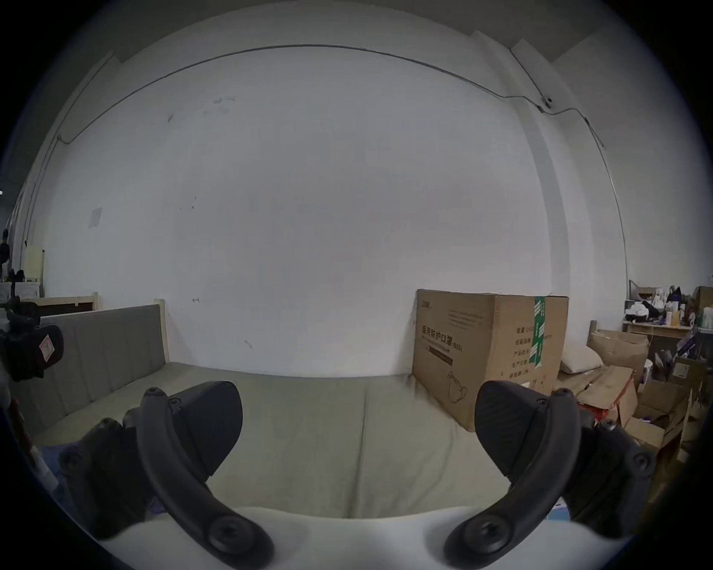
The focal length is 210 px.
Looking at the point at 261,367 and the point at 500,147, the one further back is the point at 500,147.
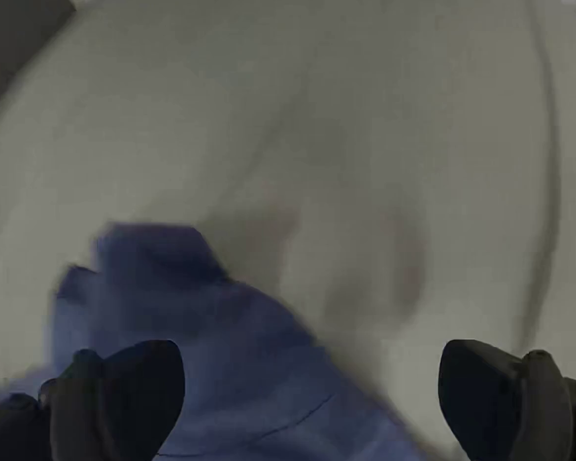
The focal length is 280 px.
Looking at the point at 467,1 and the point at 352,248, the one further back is the point at 467,1.
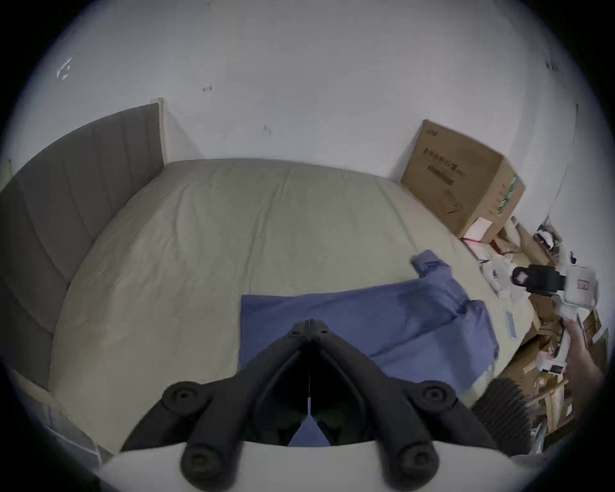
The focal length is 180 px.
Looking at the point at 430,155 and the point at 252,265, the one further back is the point at 430,155.
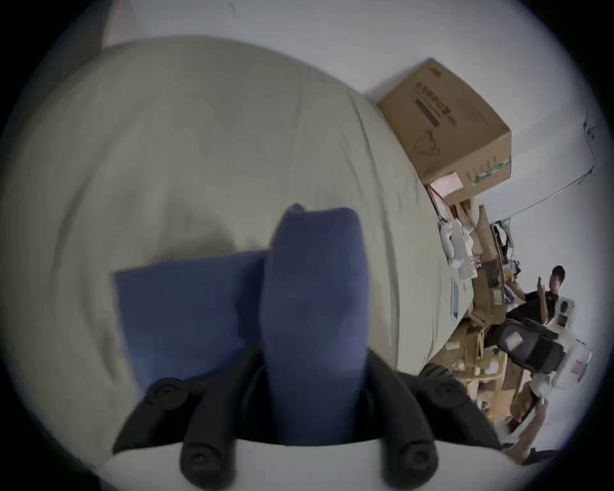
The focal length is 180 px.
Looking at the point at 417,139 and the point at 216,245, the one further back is the point at 417,139.
